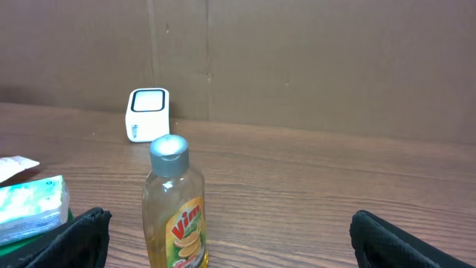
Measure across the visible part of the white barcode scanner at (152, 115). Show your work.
Real size ~ 8.8 cm
Edge pixels: (126, 115), (168, 115)
Size in the image = 168 - 126 = 42 px
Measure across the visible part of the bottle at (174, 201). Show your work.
Real size ~ 5.2 cm
Edge pixels: (143, 203), (203, 200)
Size in the image = sqrt((203 - 143)**2 + (203 - 200)**2) = 60 px
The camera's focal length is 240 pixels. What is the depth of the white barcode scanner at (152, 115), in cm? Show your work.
Distance = focal length * real size / size in the image = 240 * 8.8 / 42 = 50.3 cm
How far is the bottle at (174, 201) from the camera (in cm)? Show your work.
Distance = focal length * real size / size in the image = 240 * 5.2 / 60 = 20.8 cm
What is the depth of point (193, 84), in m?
0.621
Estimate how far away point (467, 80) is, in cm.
51.3
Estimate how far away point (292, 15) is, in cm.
51.7
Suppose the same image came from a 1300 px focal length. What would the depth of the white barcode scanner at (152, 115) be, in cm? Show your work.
Distance = focal length * real size / size in the image = 1300 * 8.8 / 42 = 272.4 cm
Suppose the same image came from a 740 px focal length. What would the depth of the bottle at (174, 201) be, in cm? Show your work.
Distance = focal length * real size / size in the image = 740 * 5.2 / 60 = 64.1 cm
